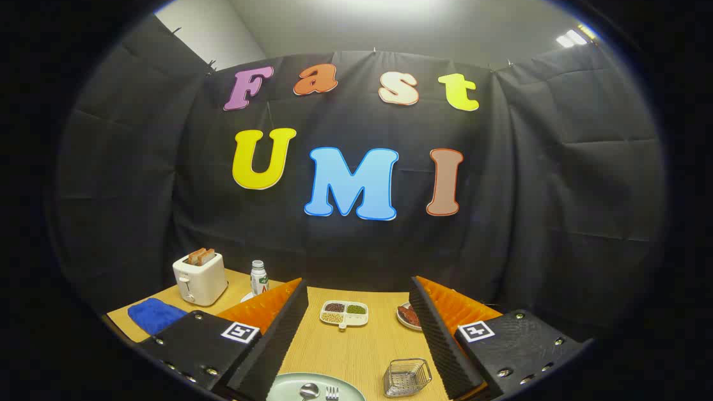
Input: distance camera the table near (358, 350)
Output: About 41.7 cm from the camera.
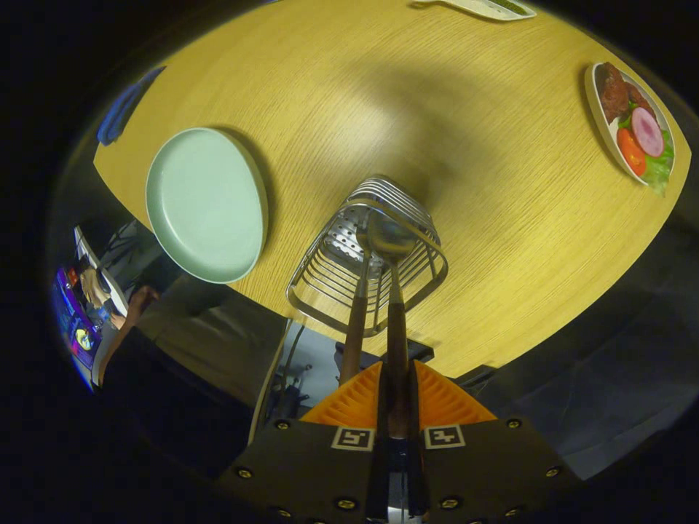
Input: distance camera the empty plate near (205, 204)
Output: About 25.4 cm from the camera.
